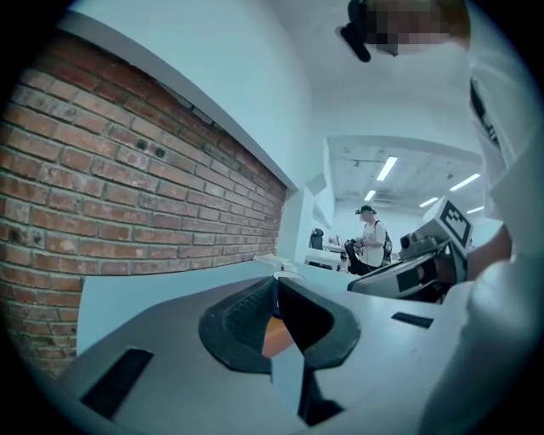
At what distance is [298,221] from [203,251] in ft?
2.776

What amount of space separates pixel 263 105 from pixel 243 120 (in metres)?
0.227

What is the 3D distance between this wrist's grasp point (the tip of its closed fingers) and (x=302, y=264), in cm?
97.6

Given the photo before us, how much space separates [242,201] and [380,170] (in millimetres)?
3919

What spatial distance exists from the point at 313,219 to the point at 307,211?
4.513 feet

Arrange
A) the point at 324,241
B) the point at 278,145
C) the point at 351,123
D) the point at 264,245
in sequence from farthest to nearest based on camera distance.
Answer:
the point at 324,241
the point at 351,123
the point at 264,245
the point at 278,145

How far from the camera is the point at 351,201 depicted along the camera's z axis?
4.697 metres

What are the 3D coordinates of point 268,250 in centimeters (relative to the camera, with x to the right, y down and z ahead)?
(-5.2, 28.8, 107.4)

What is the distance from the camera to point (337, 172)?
3545 millimetres

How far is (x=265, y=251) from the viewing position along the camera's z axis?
103.6 cm

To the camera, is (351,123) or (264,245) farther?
(351,123)

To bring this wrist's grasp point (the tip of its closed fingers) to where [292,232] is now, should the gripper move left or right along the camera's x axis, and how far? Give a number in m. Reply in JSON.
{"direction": "right", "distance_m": 0.164}

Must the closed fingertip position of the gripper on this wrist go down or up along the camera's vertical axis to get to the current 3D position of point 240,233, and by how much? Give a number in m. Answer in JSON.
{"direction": "down", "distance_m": 0.048}

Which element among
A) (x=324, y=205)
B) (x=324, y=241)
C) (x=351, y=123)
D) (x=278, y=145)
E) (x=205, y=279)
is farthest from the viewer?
(x=324, y=241)

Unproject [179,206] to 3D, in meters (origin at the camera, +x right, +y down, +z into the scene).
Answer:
(-0.368, -0.038, 0.435)

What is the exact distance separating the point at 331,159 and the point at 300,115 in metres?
2.359

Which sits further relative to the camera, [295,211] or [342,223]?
[342,223]

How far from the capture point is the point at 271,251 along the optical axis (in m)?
1.135

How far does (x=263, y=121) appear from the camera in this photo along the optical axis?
0.604 meters

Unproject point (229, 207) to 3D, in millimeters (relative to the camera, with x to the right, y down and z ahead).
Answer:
(-240, -47, 662)

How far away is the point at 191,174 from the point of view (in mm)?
460

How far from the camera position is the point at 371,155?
2436 mm

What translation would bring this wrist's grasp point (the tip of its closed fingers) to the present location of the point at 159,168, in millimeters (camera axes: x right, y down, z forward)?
(-409, -221, 235)

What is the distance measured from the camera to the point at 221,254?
2.108ft

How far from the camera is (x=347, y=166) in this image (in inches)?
124.08

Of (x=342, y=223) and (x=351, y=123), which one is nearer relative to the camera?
(x=351, y=123)

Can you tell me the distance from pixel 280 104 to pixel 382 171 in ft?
10.699
